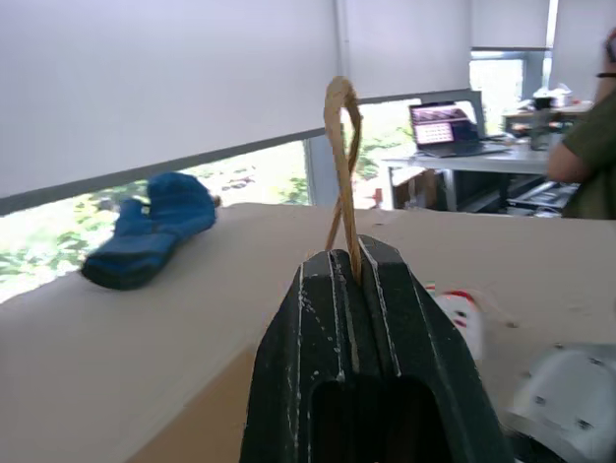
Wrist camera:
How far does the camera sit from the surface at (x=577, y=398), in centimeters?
Estimated at 21.8 cm.
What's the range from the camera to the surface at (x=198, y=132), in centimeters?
Its depth is about 92.6 cm.
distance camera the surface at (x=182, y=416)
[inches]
Approximately 11.7 in.
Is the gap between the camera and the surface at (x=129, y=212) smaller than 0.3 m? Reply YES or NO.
NO
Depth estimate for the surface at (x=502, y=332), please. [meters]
That's 0.337 m.
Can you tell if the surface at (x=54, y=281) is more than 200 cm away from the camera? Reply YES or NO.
NO
